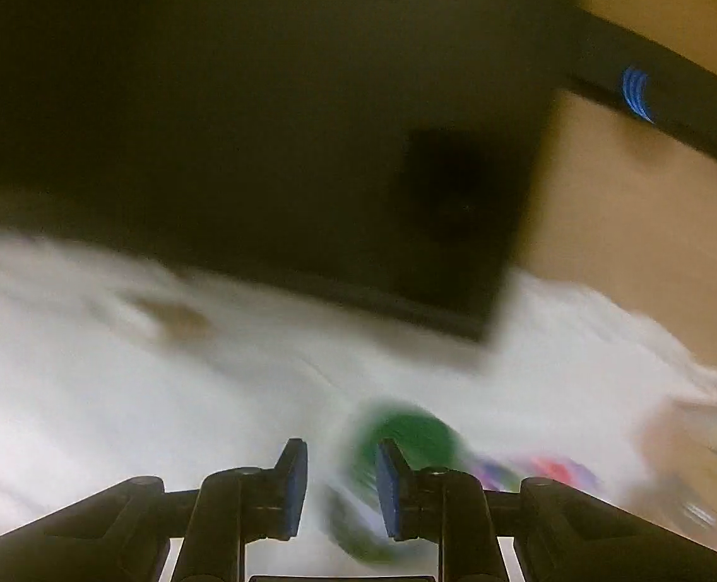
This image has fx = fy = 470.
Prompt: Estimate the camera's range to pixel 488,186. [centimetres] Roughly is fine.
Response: Close to 32 centimetres.

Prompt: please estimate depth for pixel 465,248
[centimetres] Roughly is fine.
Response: Estimated at 34 centimetres.

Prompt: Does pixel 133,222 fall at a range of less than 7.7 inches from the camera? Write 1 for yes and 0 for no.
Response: 0

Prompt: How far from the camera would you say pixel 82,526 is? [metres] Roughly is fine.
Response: Close to 0.06 metres.

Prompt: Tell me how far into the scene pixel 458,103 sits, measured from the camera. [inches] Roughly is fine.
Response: Somewhere near 12 inches.

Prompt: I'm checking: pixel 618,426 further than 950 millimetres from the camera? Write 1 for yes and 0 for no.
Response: 0

